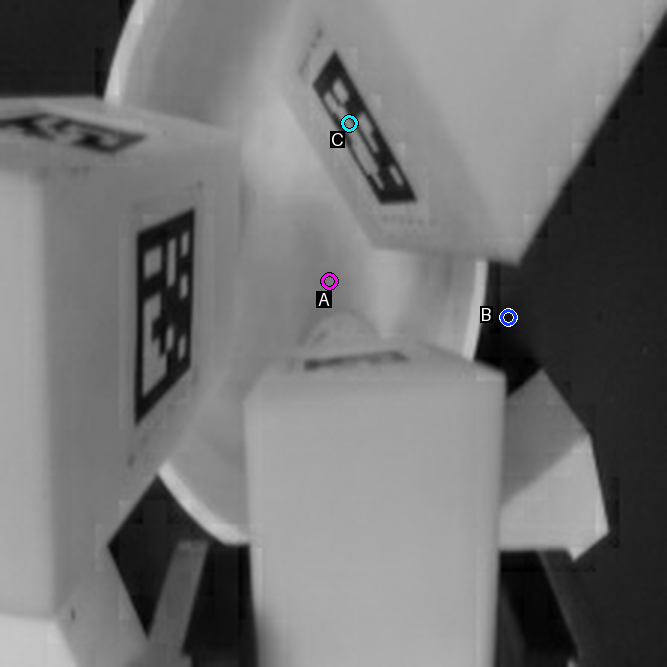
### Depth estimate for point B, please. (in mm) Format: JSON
{"estimate_mm": 161}

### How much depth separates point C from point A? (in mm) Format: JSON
{"estimate_mm": 58}

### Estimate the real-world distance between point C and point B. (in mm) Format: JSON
{"estimate_mm": 93}

